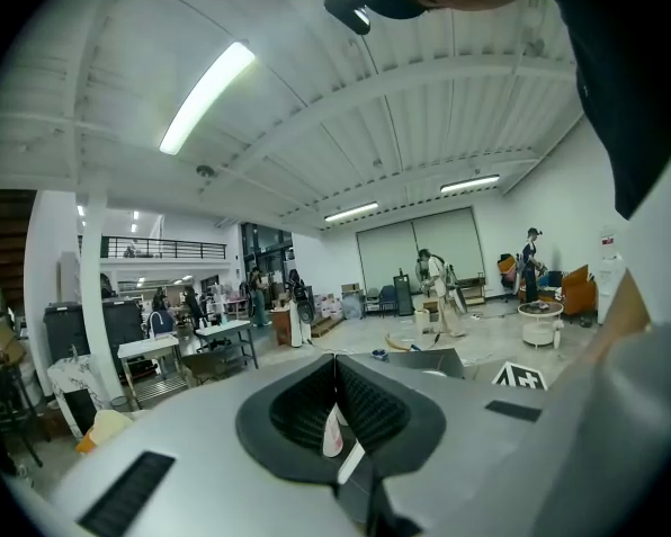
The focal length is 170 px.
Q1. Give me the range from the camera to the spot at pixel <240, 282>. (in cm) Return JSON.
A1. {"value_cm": 487.8}

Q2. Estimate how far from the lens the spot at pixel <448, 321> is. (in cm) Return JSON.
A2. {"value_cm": 249.7}

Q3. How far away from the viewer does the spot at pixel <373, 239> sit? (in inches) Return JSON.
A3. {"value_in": 188.6}

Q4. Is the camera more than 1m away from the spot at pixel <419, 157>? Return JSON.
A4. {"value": true}

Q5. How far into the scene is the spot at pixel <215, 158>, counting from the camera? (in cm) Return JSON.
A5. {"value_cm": 166.2}

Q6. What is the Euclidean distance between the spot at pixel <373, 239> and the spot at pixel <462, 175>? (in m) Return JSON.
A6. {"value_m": 2.744}

